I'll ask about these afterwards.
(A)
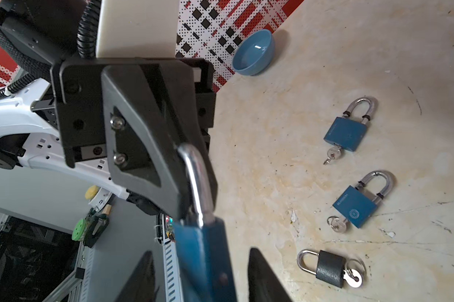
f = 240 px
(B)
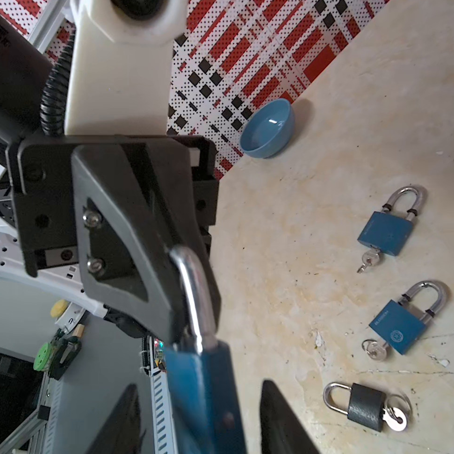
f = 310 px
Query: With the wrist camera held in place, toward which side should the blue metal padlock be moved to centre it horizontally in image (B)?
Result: left
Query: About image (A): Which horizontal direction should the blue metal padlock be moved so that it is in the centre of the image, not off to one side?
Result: left
